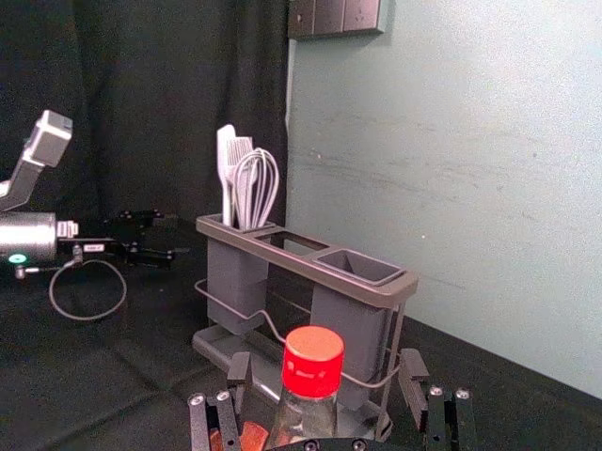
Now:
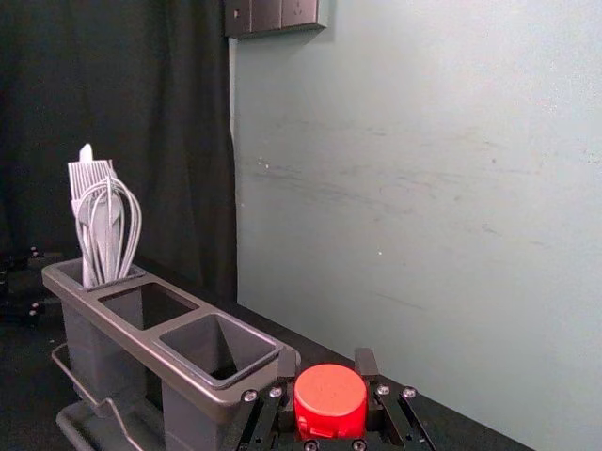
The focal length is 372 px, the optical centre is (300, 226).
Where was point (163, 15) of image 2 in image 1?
[234, 17]
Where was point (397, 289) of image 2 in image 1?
[438, 270]
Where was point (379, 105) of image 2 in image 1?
[430, 103]
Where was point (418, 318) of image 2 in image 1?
[456, 295]
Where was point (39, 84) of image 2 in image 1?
[130, 76]
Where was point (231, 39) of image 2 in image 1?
[292, 41]
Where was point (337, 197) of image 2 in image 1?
[385, 186]
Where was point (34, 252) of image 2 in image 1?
[157, 213]
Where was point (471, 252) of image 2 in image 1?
[510, 236]
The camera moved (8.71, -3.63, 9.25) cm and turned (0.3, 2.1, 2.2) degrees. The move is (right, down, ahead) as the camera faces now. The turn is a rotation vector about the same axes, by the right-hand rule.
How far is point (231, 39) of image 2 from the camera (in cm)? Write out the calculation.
Same point in image 1: (292, 41)
Lens distortion: small
Without the rotation = (292, 41) rotated by (-0.3, -2.1, -2.2) degrees = (271, 44)
Shift in x = 271 - 231 = 40 px
Pixels from centre = 271 - 300 = -29 px
Depth = (focal length · move right - pixels from centre · move ahead) / shift = (372 · 8.71 - (-29) · 9.25) / 40 = (3240.12 - (-268.25)) / 40 = 3508.37 / 40 = 87.7 cm
